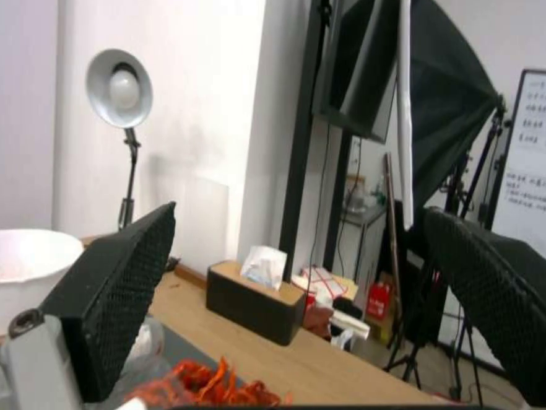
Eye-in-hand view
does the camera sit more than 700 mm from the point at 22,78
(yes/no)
Yes
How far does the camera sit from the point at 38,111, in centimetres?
About 94.0 cm
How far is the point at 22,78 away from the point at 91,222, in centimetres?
About 40.7 cm
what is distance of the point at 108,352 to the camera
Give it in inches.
About 3.1 in
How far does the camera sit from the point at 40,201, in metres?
About 0.987 m
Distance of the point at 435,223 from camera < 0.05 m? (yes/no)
No
